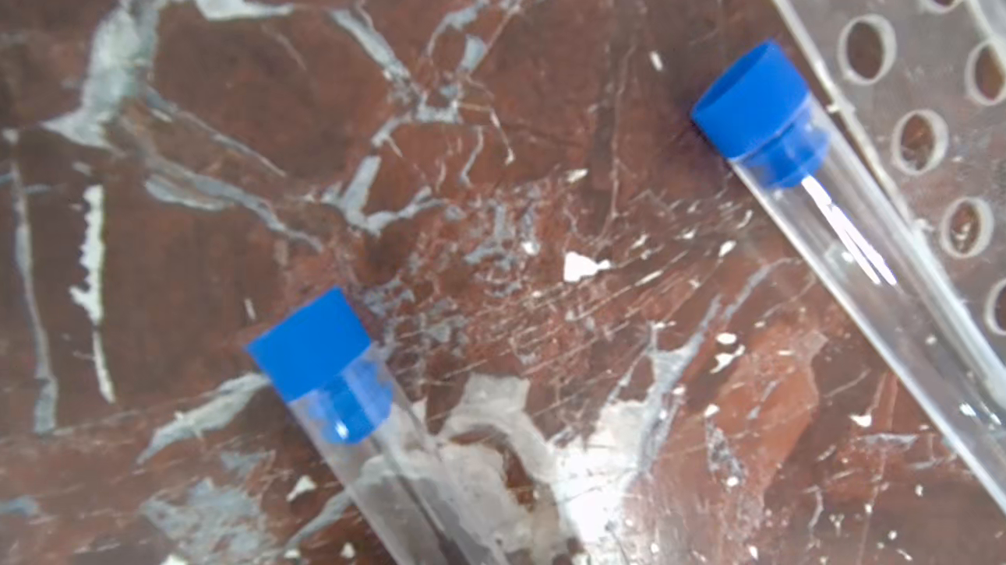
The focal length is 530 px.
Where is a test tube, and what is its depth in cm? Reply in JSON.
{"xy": [760, 116], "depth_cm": 8.3}
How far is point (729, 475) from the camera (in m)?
0.10
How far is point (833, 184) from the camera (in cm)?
9.9
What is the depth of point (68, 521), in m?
0.09
